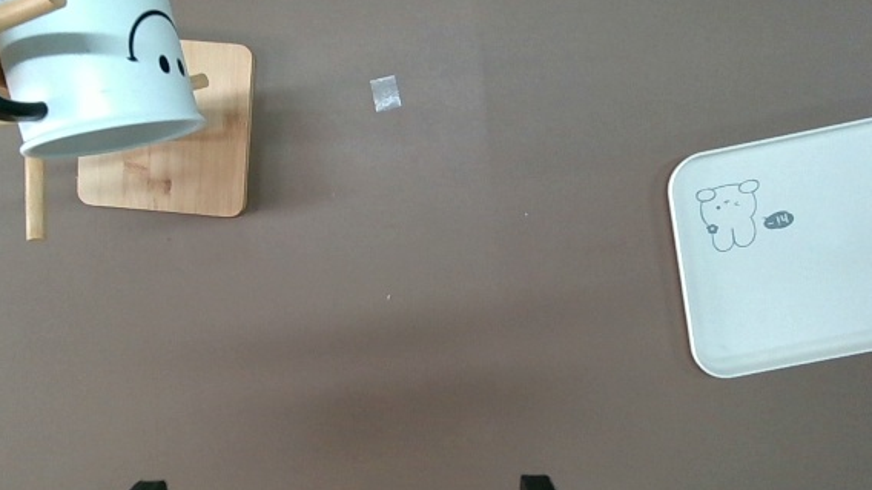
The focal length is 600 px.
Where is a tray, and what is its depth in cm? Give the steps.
Pixel: (771, 214)
Endpoints: (767, 140), (800, 363)
Span in the image = √((800 − 767)² + (363 − 140)²) = 225 px
Real span ≈ 21.8 cm
Distance = focal length × real span ÷ span in the image = 600 × 21.8 ÷ 225 = 58.1 cm
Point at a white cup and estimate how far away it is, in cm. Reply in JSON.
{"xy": [95, 68], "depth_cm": 28.0}
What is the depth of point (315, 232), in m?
0.573
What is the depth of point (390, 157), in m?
0.563
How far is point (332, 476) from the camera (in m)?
0.600
